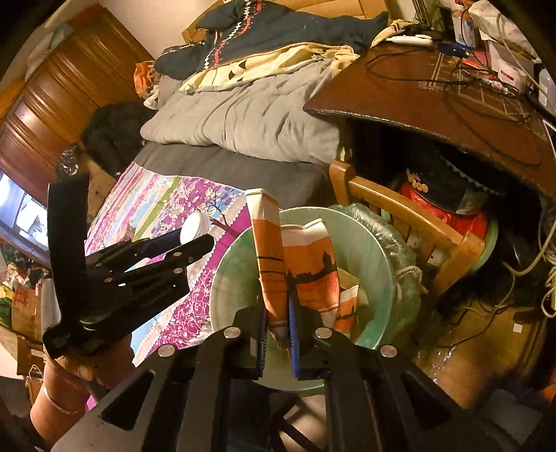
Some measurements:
- How far is it from the flattened orange-and-white paper cup at (306, 275) over to the wooden chair at (410, 216) (cm)? Answer in JSON.
- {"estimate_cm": 20}
- For the log: distance between the spot at (409, 257) and the spot at (125, 85) (cm)? Answer in JSON.
- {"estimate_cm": 259}
- Calculate the distance from the spot at (417, 210) to the spot at (235, 353). (in cm) Answer in JSON.
- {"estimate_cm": 27}
- Please give distance of the spot at (351, 370) from the spot at (257, 323). (in cm) Answer in JSON.
- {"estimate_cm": 4}
- Looking at this photo, what's the depth of the wooden chair at (410, 216) (cm)? Answer in JSON.
- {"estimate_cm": 25}
- Compared with the flattened orange-and-white paper cup at (306, 275), is the spot at (417, 210) closer to the camera? Answer in JSON.
- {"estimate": false}
